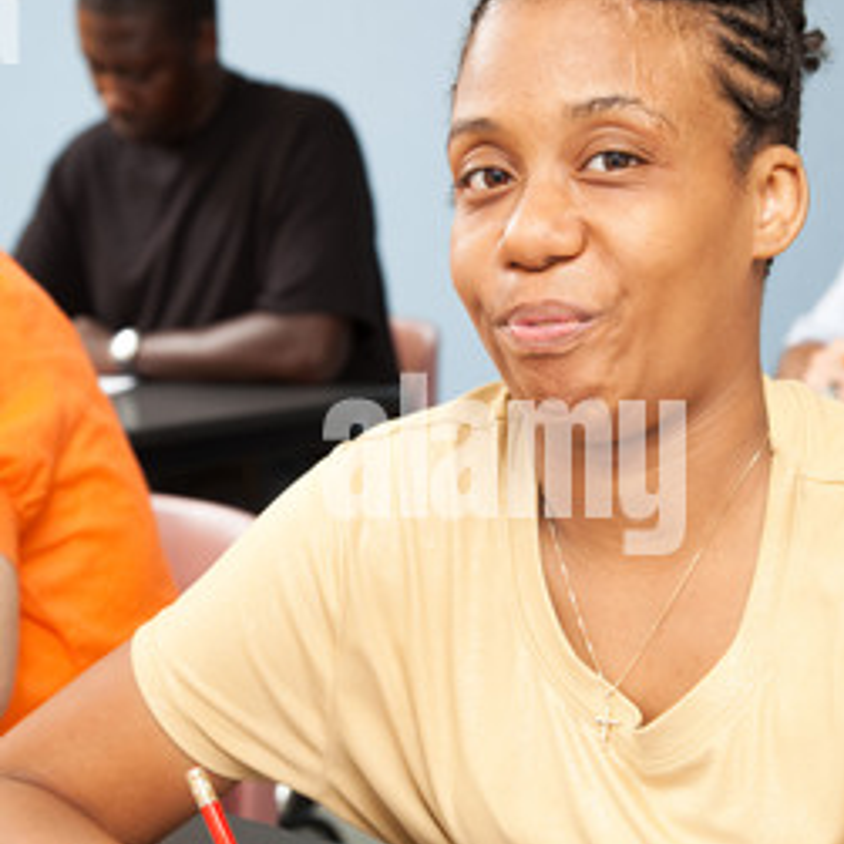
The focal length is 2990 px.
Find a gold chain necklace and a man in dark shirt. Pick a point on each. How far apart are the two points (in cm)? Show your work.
Gold chain necklace: at (664, 613), depth ≈ 144.6 cm
Man in dark shirt: at (203, 200), depth ≈ 353.7 cm
Difference in the image plane ≈ 59.9 cm
Depth difference = 353.7 - 144.6 = 209.1 cm
Distance = √(difference in the image plane² + depth difference²) = √(59.9² + 209.1²) = 217.5 cm
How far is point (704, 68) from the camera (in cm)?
138.0
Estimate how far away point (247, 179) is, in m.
3.492
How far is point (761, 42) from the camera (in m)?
1.401
